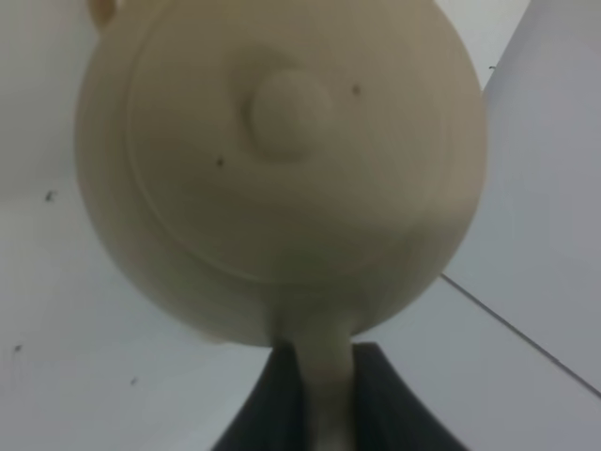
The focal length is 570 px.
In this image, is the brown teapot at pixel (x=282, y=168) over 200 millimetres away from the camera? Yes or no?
No.
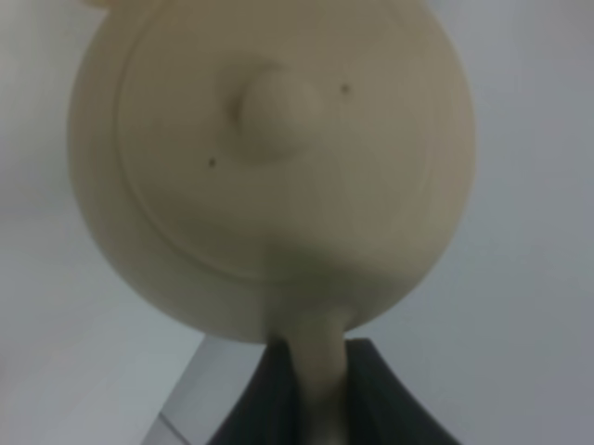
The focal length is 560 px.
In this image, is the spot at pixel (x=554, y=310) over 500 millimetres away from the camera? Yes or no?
No.
